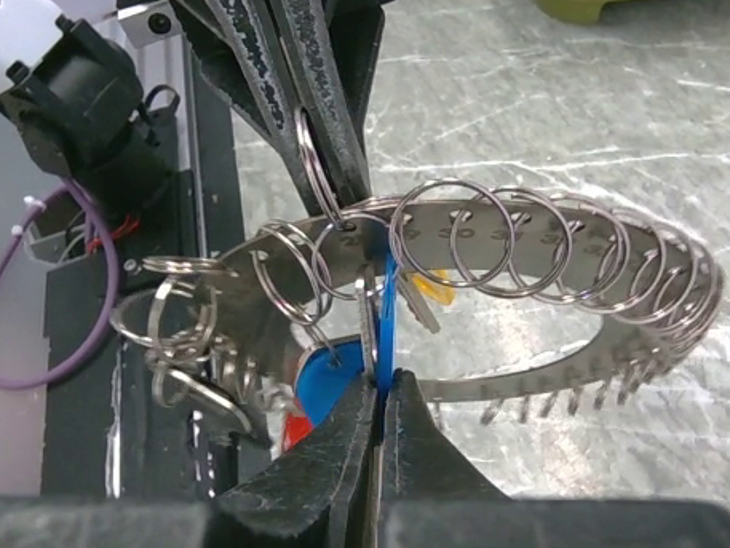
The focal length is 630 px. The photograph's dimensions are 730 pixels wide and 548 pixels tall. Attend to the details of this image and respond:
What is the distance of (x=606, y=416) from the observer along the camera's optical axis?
35.9 centimetres

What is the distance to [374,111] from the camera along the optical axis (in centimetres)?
55.1

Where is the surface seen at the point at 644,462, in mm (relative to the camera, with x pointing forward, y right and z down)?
(339, 158, 106)

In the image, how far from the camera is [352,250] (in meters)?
0.13

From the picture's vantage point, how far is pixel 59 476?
16.51 inches

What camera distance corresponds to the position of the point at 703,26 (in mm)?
516

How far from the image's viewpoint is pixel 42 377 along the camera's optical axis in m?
0.46

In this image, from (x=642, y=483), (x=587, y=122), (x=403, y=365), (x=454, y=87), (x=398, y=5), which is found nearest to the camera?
(x=642, y=483)

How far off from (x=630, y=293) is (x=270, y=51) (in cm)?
8.8

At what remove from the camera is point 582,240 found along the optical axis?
123 mm

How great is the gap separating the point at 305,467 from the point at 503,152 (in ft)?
1.43

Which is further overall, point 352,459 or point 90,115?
point 90,115

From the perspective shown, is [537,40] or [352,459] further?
[537,40]

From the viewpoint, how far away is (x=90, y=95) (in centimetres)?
44.0

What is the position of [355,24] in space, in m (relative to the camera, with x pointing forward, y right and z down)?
(0.169, -0.002, -0.065)

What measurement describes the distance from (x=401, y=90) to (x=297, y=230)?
45.9 centimetres

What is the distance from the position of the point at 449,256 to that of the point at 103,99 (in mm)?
392

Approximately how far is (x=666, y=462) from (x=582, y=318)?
10.2 centimetres

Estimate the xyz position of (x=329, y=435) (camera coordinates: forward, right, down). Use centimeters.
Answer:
(10.1, -0.6, 2.6)

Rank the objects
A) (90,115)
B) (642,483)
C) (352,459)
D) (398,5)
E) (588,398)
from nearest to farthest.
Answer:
(352,459) < (642,483) < (588,398) < (90,115) < (398,5)

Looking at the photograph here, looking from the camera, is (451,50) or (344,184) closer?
(344,184)

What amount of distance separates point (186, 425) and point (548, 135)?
0.34 metres

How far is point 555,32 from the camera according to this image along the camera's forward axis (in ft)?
1.82
